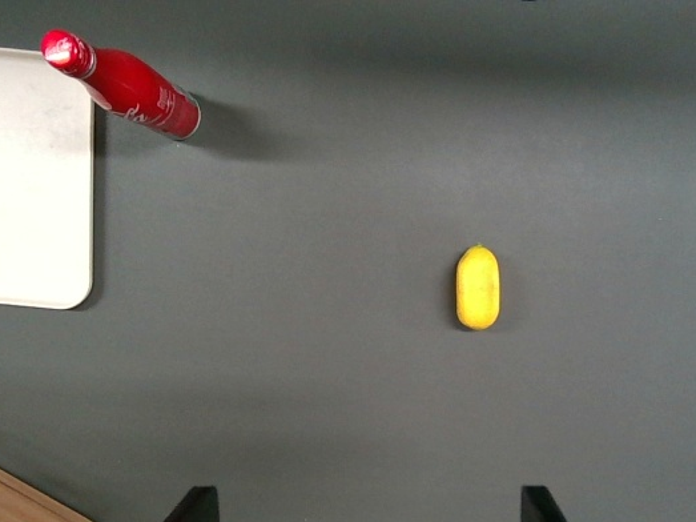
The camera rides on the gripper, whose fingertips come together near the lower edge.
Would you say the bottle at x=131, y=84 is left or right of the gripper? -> left
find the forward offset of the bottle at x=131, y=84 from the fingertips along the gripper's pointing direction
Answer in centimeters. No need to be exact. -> 28 cm
